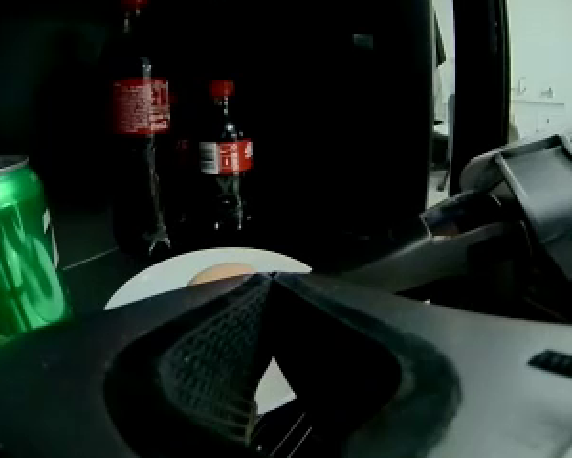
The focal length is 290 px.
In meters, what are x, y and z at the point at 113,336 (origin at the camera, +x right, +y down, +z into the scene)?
(-0.046, 0.032, 0.075)

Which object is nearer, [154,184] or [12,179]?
[12,179]

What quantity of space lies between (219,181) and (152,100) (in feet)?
0.35

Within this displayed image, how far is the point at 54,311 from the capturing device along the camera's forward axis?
15.8cm

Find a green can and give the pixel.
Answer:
(2, 248)

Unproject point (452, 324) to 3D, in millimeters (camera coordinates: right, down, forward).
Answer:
(45, 28, 77)

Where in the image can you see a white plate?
(178, 276)

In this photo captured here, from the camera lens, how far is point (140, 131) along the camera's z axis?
0.21m

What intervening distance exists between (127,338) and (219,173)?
0.22 m

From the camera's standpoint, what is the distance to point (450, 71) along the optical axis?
7.630 ft

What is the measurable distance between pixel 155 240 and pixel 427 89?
0.924ft

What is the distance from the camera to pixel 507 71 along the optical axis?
0.19 m

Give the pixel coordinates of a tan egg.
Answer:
(220,273)

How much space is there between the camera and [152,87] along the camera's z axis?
201 millimetres

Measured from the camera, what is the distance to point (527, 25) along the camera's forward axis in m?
2.39

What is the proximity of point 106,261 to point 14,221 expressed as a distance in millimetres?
160

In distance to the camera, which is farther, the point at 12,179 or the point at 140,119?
the point at 140,119

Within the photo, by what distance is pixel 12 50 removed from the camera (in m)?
0.17

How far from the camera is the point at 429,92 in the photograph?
0.22 meters
